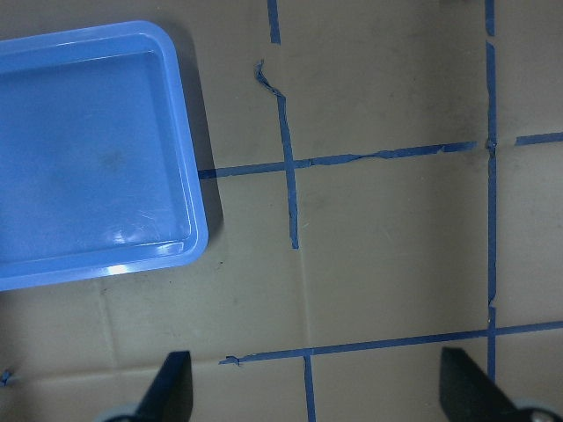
in the cam frame, jaws up or down toward the blue tray at pixel [100, 195]
Reply in plain English. Answer: In the camera picture, the jaws need to travel toward the blue tray at pixel [100, 195] by going up.
For alignment with the blue tray at pixel [100, 195], what lateral step should the arm take, in metres? Roughly is fine. Reply in plain English. Answer: Measured left/right from the fingertips, the blue tray at pixel [100, 195] sits 0.23 m left.
What forward distance along the approach axis separates the fingertips from the blue tray at pixel [100, 195], in metres? Roughly is fine. Reply in plain English. Answer: The approach depth from the fingertips to the blue tray at pixel [100, 195] is about 0.32 m.
